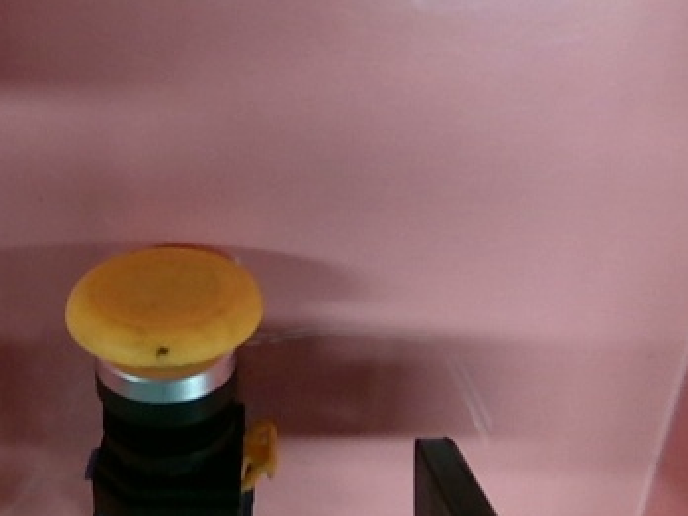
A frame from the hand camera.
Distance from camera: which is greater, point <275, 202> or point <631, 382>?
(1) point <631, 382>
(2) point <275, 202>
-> (1) point <631, 382>
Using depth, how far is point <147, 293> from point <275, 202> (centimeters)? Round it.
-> 3 cm.
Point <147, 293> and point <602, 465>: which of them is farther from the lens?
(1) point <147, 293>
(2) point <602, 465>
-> (2) point <602, 465>
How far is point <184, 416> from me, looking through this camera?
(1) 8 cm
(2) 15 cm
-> (2) 15 cm
